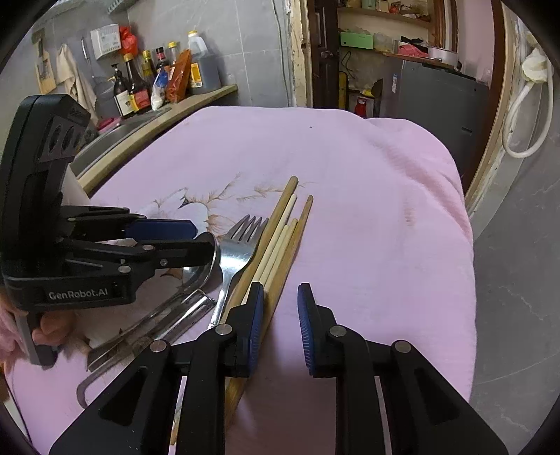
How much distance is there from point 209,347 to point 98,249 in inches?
3.14

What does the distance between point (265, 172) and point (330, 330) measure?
6.88 inches

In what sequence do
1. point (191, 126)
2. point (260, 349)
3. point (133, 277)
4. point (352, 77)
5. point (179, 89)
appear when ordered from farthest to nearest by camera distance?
point (352, 77)
point (179, 89)
point (191, 126)
point (260, 349)
point (133, 277)

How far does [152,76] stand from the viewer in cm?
56.3

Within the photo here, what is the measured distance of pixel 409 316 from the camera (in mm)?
108

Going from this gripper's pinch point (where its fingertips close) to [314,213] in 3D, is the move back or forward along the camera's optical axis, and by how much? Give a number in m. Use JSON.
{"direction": "forward", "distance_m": 0.044}

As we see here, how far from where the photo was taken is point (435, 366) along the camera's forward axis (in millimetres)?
83

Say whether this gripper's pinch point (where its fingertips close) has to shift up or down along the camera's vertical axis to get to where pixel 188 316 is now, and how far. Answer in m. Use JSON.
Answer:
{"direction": "down", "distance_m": 0.019}

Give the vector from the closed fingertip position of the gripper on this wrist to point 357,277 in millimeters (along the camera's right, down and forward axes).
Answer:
(51, -8, 3)

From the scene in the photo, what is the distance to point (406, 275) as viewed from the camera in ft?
0.41

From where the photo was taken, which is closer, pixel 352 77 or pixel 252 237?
pixel 252 237

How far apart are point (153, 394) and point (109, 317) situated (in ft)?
0.41

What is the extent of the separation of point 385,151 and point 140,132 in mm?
524

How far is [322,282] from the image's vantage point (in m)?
0.13

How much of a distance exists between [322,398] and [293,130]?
0.29 metres

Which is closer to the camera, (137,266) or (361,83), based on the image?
(137,266)

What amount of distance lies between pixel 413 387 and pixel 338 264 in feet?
0.33

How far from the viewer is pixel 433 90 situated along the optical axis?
59.4cm

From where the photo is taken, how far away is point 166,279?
148 millimetres

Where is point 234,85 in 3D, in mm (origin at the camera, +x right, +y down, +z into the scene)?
(-152, -523, 619)

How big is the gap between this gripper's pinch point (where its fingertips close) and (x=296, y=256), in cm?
3.1

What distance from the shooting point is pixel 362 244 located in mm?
149

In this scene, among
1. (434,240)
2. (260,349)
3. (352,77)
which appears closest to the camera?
(260,349)

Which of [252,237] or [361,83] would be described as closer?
[252,237]

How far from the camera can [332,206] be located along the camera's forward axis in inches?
6.95

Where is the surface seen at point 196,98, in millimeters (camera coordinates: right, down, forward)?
(-257, -427, 549)

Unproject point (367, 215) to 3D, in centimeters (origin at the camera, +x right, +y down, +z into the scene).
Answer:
(7.4, -1.5, 16.6)
